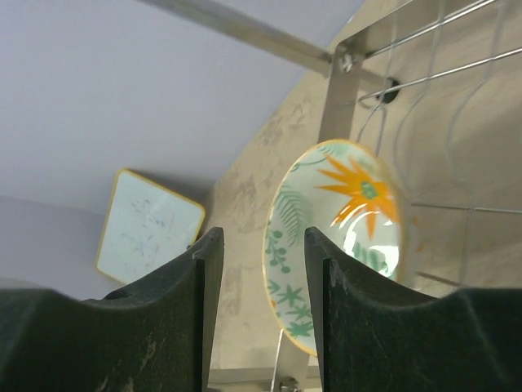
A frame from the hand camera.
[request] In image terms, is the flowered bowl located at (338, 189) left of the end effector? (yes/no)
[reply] no
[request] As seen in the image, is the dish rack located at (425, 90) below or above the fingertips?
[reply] above
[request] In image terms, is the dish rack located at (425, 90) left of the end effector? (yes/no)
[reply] no
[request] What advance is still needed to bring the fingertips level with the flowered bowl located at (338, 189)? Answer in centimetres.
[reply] around 6.1 cm
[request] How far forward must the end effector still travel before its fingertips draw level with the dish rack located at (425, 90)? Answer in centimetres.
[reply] around 15.1 cm
